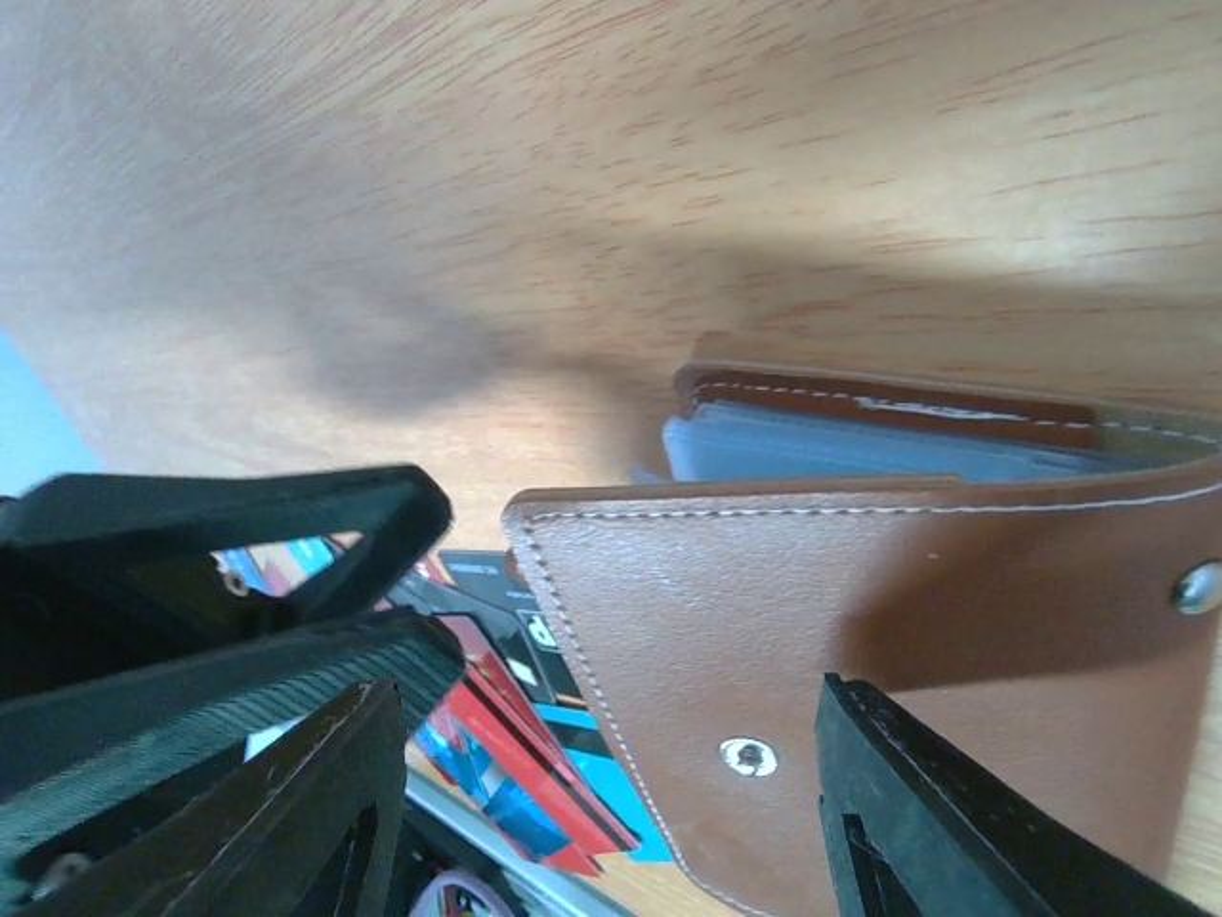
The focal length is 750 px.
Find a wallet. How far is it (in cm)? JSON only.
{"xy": [995, 554], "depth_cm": 7.5}
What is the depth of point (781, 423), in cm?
10.8
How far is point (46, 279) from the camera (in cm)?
35.8
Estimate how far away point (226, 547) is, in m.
0.141
